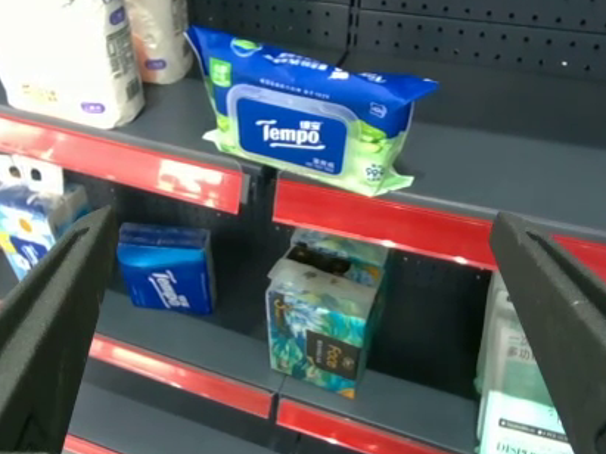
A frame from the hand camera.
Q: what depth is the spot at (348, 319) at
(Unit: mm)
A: 545 mm, roughly.
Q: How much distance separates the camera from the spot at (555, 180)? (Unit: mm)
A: 423 mm or so.
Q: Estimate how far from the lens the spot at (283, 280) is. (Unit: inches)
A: I'd say 22.4 in.
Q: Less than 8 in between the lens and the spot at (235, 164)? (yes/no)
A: No
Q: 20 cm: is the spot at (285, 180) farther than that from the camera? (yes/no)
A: Yes
